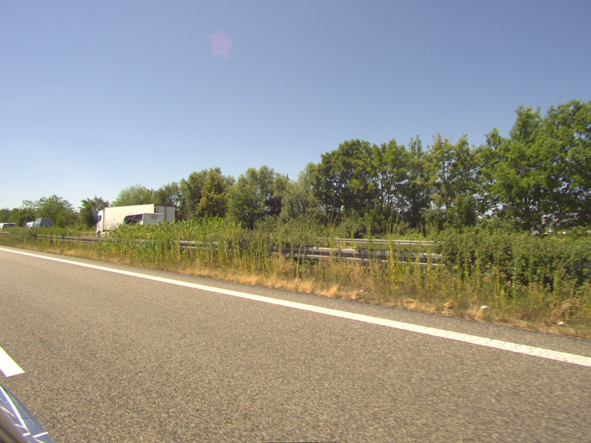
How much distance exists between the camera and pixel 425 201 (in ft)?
107

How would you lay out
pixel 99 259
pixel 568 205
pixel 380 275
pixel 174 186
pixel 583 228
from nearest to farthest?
pixel 380 275, pixel 99 259, pixel 583 228, pixel 568 205, pixel 174 186

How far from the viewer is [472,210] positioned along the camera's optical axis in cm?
2768

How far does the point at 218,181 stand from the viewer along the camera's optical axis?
5295cm

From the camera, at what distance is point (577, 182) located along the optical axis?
81.5 ft

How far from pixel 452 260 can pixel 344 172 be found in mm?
28491

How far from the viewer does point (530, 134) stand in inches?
1118

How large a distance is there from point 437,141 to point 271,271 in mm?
24592

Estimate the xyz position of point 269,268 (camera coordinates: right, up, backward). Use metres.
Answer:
(-0.69, -1.22, -9.76)

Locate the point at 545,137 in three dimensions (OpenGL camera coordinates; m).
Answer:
(17.41, 5.71, -25.37)

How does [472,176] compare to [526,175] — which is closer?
[526,175]

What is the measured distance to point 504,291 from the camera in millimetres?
5694

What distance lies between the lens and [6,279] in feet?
34.2

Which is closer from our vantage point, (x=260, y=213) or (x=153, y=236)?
(x=153, y=236)

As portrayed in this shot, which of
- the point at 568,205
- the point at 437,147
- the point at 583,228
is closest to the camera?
the point at 583,228

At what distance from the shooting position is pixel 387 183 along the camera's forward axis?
112ft

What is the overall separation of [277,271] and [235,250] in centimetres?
228

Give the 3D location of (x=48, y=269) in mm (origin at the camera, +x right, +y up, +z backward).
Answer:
(-8323, -1586, -12609)

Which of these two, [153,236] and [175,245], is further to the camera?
[153,236]

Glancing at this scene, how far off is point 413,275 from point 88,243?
723 inches

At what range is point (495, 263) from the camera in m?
6.59

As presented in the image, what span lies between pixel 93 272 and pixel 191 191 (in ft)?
141

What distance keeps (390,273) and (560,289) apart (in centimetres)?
291
